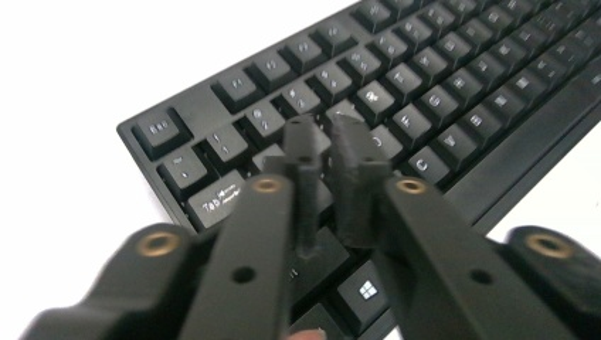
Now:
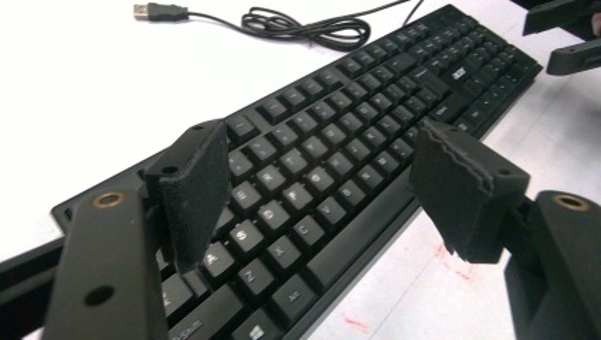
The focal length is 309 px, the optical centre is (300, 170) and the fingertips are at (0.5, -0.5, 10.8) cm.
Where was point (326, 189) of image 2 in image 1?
[448, 115]
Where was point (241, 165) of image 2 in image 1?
[337, 79]
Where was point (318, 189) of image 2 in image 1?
[437, 115]
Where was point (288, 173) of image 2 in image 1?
[397, 93]
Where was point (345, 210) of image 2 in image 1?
[474, 143]
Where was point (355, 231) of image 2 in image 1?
[484, 174]
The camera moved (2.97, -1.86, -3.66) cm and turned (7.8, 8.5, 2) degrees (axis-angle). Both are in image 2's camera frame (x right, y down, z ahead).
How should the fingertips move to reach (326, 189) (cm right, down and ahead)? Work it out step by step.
In image 1: (448, 115)
Lens distortion: small
Corrected for the turn = (448, 115) rotated by (-7.8, -8.5, -2) degrees = (392, 156)
Parallax in x = 392 - 326 = 66 px
Pixels from centre = 392 - 300 = 92 px
Depth = (focal length · move right - pixels from centre · move ahead) / parallax = (309 · 2.97 - 92 · (-3.66)) / 66 = (917.73 - (-336.72)) / 66 = 1254.45 / 66 = 19.0 cm
Right of the camera = (x - centre x) · depth / focal length = (326 - 300) · 19.0 / 309 = 1.6 cm
Down from the camera = (y - centre y) · depth / focal length = (189 - 170) · 19.0 / 309 = 1.2 cm
Offset = (right, down, depth) - fingertips = (1.6, 1.2, 19.0) - (0.5, -0.5, 10.8) = (1.1, 1.7, 8.2) cm
Between the fingers? no
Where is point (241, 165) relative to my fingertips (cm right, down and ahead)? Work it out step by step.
In image 1: (337, 79)
Lens distortion: small
Corrected for the turn = (337, 79) rotated by (-7.8, -8.5, -2) degrees = (288, 123)
Parallax in x = 288 - 241 = 47 px
Pixels from centre = 288 - 300 = -12 px
Depth = (focal length · move right - pixels from centre · move ahead) / parallax = (309 · 2.97 - (-12) · (-3.66)) / 47 = (917.73 - 43.92) / 47 = 873.81 / 47 = 18.6 cm
Right of the camera = (x - centre x) · depth / focal length = (241 - 300) · 18.6 / 309 = -3.6 cm
Down from the camera = (y - centre y) · depth / focal length = (165 - 170) · 18.6 / 309 = -0.3 cm
Offset = (right, down, depth) - fingertips = (-3.6, -0.3, 18.6) - (0.5, -0.5, 10.8) = (-4.1, 0.2, 7.8) cm
Between the fingers? no
